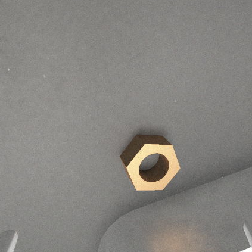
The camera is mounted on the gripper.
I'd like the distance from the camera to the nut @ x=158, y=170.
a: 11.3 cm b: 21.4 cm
b
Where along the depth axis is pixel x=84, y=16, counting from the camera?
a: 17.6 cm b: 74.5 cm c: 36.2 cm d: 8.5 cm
a
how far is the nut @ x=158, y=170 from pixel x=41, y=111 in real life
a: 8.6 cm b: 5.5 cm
a
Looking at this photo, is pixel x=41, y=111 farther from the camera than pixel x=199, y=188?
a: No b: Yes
a
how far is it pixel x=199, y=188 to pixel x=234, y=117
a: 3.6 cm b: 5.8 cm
b
